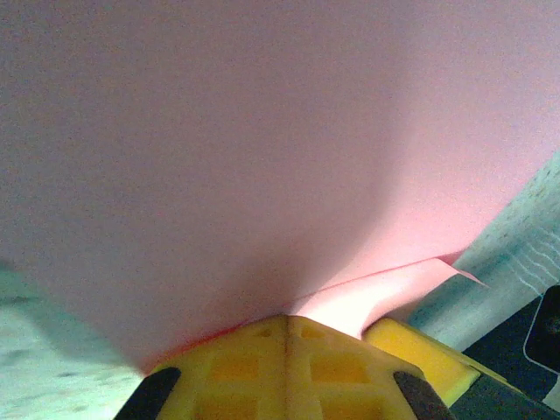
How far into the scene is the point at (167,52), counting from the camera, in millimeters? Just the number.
33
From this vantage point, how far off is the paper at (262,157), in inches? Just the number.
1.9
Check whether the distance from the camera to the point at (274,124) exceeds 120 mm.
no
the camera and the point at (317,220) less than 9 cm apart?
yes
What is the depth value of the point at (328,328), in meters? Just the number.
0.081
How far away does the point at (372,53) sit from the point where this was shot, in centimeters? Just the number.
4.6
